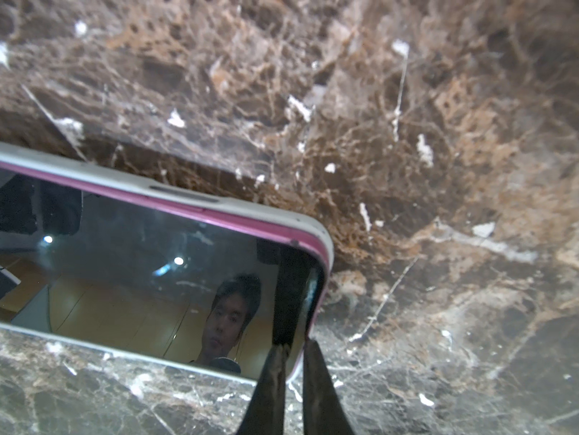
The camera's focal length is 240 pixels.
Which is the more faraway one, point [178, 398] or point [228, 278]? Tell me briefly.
It would be point [178, 398].
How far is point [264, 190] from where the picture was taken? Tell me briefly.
It's roughly 0.085 meters from the lens.
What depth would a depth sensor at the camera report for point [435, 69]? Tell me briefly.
Its depth is about 0.068 meters.
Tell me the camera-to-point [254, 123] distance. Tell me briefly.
The depth is 0.077 meters.
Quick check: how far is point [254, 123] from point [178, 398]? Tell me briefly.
Around 0.135 meters, point to point.
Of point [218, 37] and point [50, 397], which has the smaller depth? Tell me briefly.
The closer one is point [218, 37].
